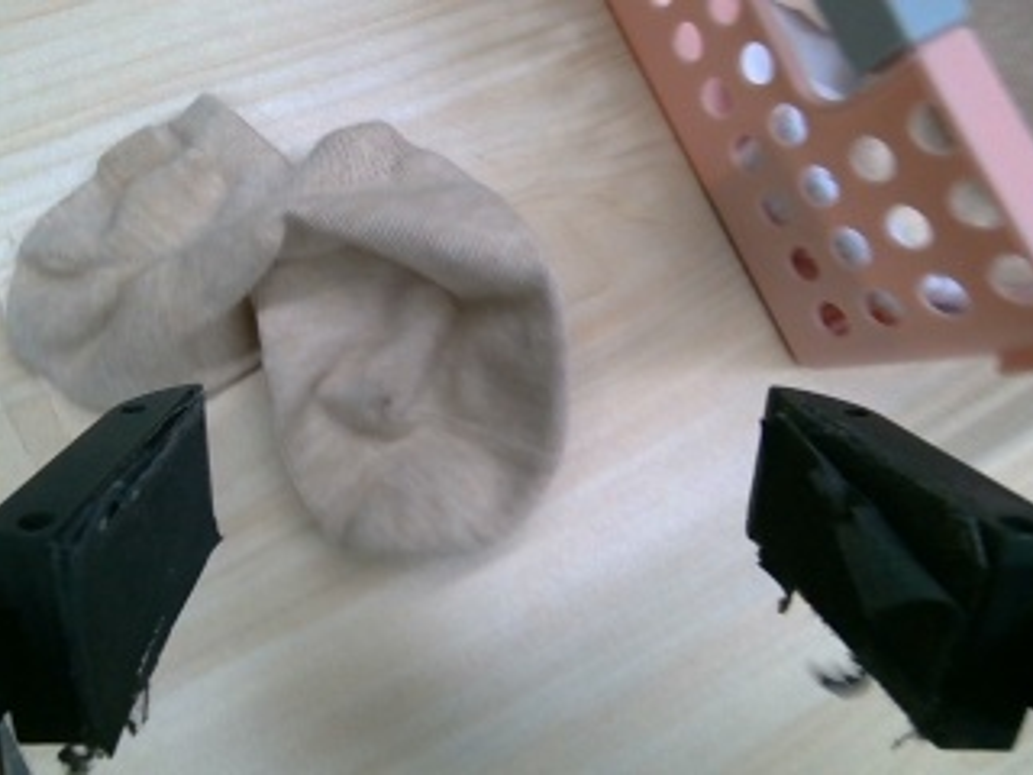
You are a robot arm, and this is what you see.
Operator: In the real world, how wide is the beige sock at pixel (405,298), in cm?
Robot: 6.6 cm
Operator: Tell me how long the beige sock at pixel (405,298) is, end to end. Measure in cm.
Robot: 9.6 cm
Operator: Estimate the camera's range to the beige sock at pixel (405,298). Measure in cm.
Robot: 15.7 cm
